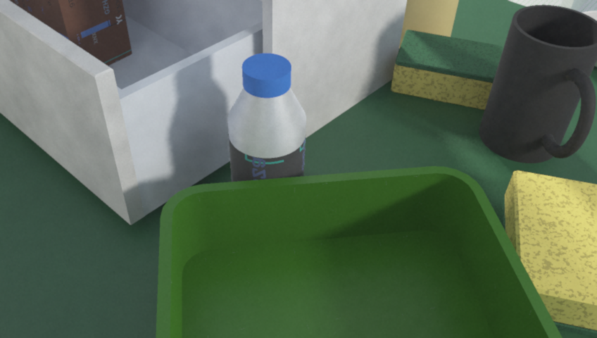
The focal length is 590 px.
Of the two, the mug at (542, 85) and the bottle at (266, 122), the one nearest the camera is the bottle.
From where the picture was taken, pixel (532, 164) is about 491 mm away.
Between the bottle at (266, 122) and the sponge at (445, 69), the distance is 236 mm.
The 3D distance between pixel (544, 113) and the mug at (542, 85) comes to 26 mm.
